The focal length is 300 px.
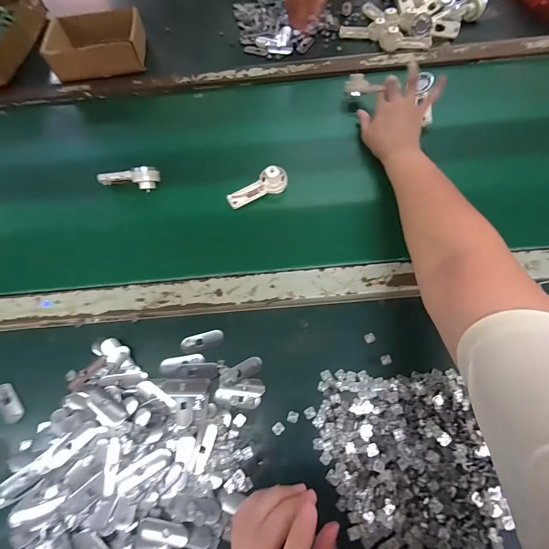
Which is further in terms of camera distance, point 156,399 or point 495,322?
point 156,399

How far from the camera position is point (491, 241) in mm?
273

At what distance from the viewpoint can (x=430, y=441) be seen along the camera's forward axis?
30.2cm

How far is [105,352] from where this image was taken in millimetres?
352

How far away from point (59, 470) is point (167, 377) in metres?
0.124

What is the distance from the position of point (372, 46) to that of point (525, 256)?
1.601 ft

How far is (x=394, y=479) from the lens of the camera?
0.290m

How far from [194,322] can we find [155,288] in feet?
0.234

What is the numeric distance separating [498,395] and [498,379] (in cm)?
1.0

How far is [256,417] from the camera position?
327mm

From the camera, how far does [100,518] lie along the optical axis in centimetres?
29.2

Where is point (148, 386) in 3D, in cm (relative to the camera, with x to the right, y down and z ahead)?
(-14.0, 12.4, 33.4)

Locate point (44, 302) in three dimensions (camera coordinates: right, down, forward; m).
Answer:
(-0.294, 0.035, 0.383)

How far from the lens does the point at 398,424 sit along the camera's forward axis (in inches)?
12.31

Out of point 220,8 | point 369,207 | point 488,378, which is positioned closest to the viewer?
point 488,378

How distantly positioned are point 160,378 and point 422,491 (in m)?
0.288

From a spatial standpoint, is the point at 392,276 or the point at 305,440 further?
the point at 392,276

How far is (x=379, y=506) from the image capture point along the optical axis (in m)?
0.286

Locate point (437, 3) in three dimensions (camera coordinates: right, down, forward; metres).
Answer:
(0.318, -0.529, 0.588)

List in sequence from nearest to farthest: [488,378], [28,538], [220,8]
1. [488,378]
2. [28,538]
3. [220,8]

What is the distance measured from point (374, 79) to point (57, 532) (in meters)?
0.719

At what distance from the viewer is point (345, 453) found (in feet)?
1.014

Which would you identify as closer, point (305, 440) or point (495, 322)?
point (495, 322)
